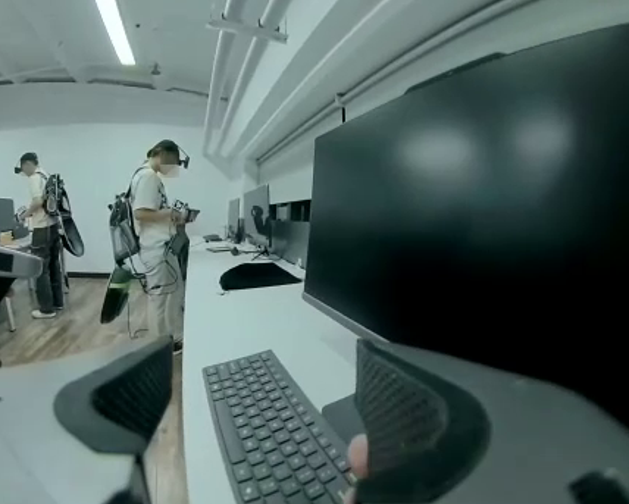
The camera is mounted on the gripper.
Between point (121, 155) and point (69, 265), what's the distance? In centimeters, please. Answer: Around 204.8 cm
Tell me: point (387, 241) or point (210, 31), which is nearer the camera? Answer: Point (387, 241)
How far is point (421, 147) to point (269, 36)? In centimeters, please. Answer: Around 120.3 cm
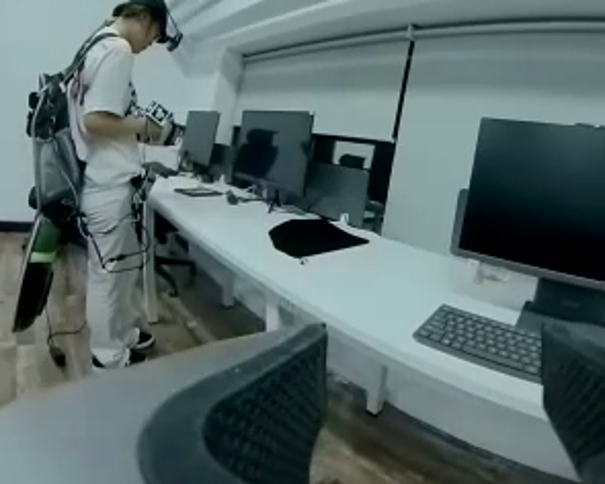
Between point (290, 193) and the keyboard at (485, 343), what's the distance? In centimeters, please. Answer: Around 111.6 cm
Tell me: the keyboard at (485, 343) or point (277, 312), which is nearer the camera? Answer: The keyboard at (485, 343)
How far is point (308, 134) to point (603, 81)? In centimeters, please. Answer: Around 124.0 cm
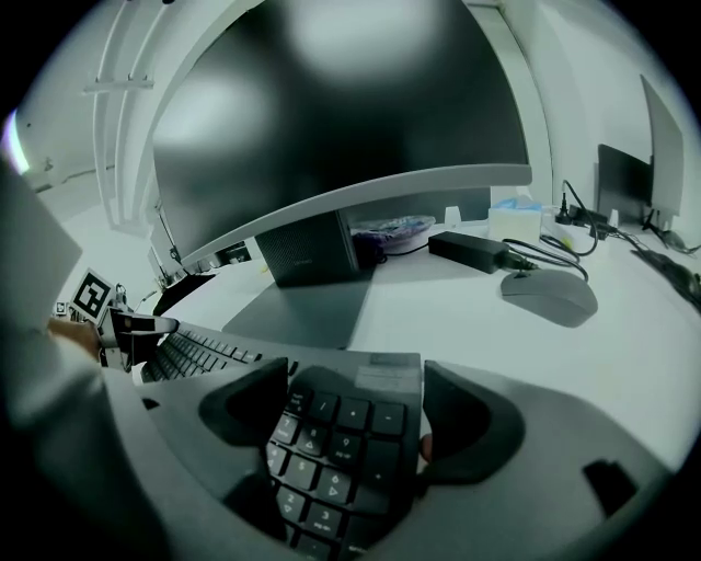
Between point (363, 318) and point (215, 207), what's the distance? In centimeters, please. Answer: Around 23.3 cm
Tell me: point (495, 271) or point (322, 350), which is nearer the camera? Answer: Point (322, 350)
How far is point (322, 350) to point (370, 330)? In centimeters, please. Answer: Around 5.8 cm
